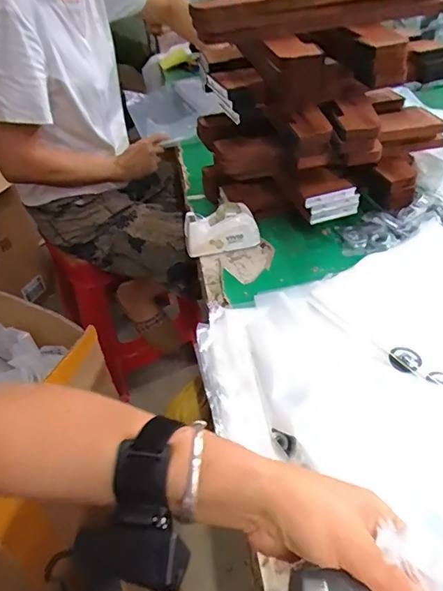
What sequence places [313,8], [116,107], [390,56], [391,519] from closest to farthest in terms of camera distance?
[391,519] → [390,56] → [313,8] → [116,107]

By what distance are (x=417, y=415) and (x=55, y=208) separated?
2.881 feet

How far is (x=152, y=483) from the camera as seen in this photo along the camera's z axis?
0.991ft

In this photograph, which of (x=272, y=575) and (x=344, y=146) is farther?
(x=344, y=146)

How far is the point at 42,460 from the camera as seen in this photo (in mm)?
312

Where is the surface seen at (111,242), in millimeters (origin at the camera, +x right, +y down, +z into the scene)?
(-255, -122, 1098)

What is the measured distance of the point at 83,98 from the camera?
40.79 inches

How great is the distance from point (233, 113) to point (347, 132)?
169mm

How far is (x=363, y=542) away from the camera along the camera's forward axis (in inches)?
10.90

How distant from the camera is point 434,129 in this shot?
0.76 meters

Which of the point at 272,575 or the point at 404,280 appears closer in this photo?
the point at 272,575

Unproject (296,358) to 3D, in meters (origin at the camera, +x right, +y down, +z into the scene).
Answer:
(0.084, 0.071, 0.536)

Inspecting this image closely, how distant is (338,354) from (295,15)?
518mm

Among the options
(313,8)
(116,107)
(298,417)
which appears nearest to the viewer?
(298,417)

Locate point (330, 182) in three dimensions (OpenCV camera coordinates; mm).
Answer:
(164, -170, 731)

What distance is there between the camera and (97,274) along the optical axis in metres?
1.17

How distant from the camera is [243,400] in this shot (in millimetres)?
516

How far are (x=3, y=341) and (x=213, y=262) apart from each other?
36.5 cm

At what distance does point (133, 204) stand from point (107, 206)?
6.5cm

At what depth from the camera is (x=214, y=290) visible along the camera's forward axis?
71.2cm

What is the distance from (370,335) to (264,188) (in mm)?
369

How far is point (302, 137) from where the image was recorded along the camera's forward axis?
0.68 meters

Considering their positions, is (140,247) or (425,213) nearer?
(425,213)
